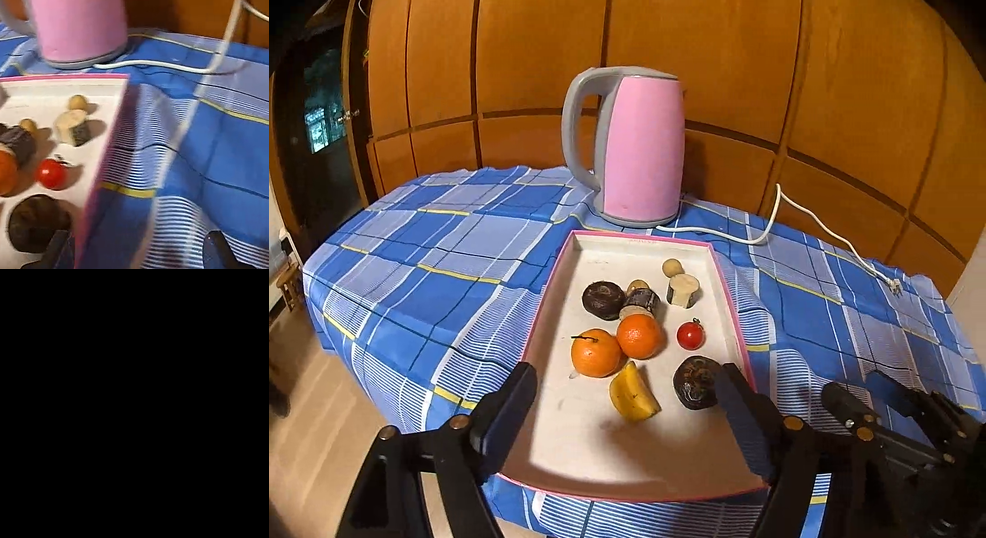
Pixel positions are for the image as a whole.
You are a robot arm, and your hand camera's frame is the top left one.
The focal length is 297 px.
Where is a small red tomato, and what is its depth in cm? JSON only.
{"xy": [51, 173], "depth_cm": 23.4}
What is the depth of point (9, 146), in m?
0.244
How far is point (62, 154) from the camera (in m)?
0.279
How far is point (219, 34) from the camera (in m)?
0.484
